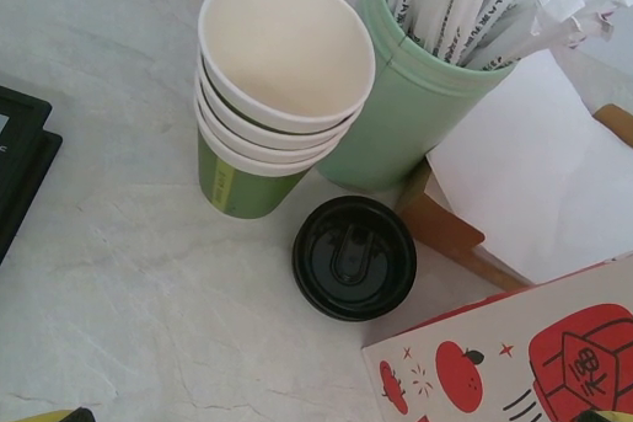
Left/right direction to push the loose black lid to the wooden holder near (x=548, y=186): right.
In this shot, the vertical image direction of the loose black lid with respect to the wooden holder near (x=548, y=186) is down.
